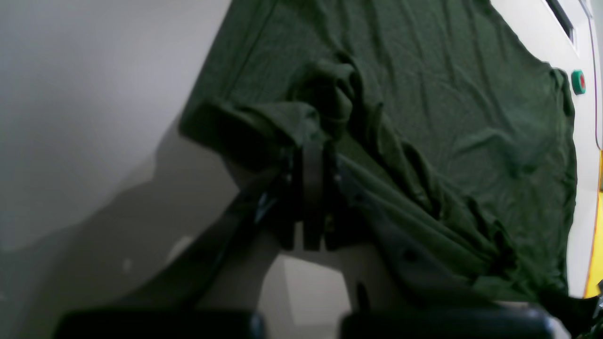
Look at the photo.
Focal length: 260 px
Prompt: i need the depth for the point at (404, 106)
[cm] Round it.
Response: The depth is 29 cm.

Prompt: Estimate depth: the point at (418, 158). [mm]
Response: About 279 mm from the camera.

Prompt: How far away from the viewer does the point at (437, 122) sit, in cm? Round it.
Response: Estimated at 32 cm.

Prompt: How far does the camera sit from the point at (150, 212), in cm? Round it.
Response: Close to 18 cm.

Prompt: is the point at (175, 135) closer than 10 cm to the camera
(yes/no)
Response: No.

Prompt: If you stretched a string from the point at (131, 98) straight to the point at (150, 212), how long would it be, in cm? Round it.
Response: 8 cm or so.

